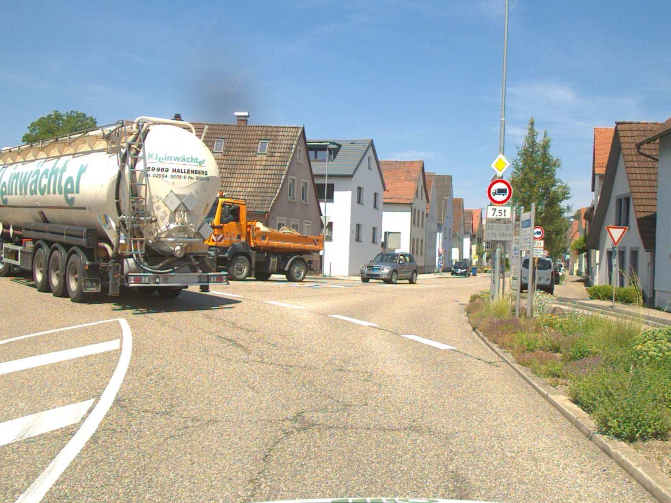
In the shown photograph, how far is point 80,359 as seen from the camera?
343 inches

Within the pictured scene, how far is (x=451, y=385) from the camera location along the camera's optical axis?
25.1ft

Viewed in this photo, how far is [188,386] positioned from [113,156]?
792 centimetres

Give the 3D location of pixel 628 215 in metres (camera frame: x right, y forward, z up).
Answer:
(13.27, 30.46, 1.57)

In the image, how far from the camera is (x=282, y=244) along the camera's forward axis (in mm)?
27435

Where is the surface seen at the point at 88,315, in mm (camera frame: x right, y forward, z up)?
(-4799, 13254, -1177)

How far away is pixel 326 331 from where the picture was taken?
1170cm

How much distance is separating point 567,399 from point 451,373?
74.2 inches

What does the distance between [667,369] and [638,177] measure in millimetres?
24748

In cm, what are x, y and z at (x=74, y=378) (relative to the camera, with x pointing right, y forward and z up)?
(-290, 759, -135)

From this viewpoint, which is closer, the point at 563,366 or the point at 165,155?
the point at 563,366

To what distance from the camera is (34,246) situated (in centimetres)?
1879

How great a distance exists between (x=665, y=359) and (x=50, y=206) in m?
14.8

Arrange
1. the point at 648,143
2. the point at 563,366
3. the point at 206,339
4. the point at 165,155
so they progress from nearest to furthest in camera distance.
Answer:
the point at 563,366
the point at 206,339
the point at 165,155
the point at 648,143

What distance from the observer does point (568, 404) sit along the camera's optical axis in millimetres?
6372

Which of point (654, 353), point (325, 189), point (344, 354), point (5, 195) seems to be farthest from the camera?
point (325, 189)

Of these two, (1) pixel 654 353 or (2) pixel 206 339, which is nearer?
(1) pixel 654 353

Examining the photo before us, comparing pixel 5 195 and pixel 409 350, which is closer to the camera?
pixel 409 350

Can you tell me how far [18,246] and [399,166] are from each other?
176 ft

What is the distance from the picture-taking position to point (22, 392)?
271 inches

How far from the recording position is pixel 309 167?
139 ft

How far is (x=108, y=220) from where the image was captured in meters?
14.1

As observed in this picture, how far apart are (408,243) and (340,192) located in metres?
19.8
